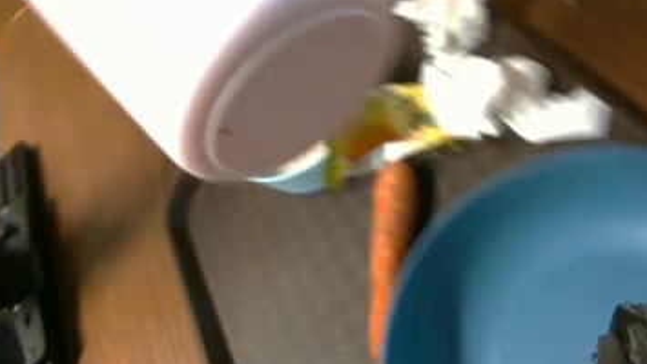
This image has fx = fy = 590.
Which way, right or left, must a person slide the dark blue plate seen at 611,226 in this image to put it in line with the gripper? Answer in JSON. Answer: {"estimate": "left"}
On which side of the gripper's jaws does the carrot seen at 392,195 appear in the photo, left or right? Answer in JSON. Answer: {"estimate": "right"}
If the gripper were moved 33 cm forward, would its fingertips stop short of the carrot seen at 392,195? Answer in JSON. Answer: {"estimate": false}
